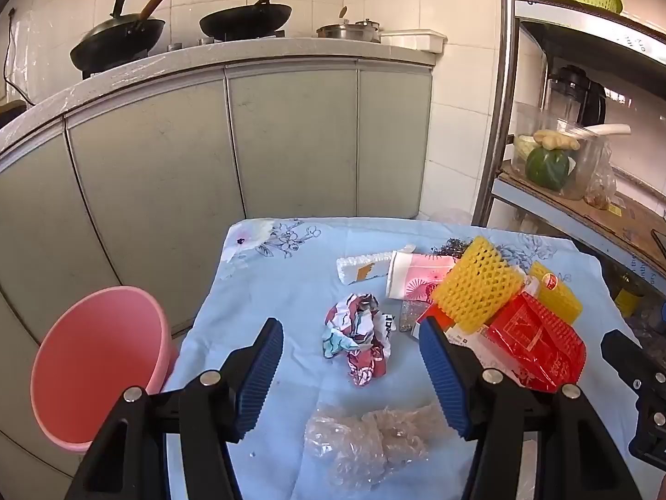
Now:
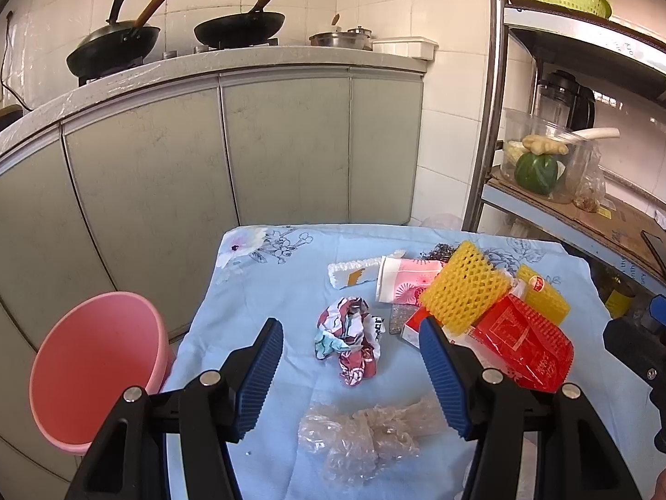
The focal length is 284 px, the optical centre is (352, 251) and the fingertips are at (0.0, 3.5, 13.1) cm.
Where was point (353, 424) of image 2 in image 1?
[361, 427]
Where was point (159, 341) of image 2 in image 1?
[162, 338]
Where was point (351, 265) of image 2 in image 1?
[360, 259]
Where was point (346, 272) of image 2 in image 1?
[355, 266]
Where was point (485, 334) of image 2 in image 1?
[499, 333]
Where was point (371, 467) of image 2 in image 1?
[379, 471]
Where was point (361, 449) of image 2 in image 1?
[370, 453]
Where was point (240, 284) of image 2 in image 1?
[245, 280]
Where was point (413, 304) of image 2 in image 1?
[424, 301]
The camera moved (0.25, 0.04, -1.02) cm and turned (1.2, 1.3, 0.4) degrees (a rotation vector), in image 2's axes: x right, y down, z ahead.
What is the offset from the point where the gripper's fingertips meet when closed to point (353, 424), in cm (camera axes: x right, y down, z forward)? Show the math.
Match in image 1: (361, 427)
Lens distortion: too large to triangulate
Depth by eye ≈ 15.9 cm
Right of the camera ≈ 0.0 cm
Down from the camera ≈ 11.2 cm
Offset = (right, down, depth) − fingertips = (0.0, 11.2, 15.9) − (0.0, 3.5, 13.1) = (0.0, 7.7, 2.8) cm
If I closed now, would that point be between the fingertips? no
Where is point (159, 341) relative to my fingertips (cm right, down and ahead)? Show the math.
Match in image 1: (162, 338)
Lens distortion: too large to triangulate
Depth by eye ≈ 22.4 cm
Right of the camera ≈ -19.2 cm
Down from the camera ≈ 8.9 cm
Offset = (right, down, depth) − fingertips = (-19.2, 8.9, 22.4) − (0.0, 3.5, 13.1) = (-19.2, 5.4, 9.3) cm
If I closed now, would that point be between the fingertips? no
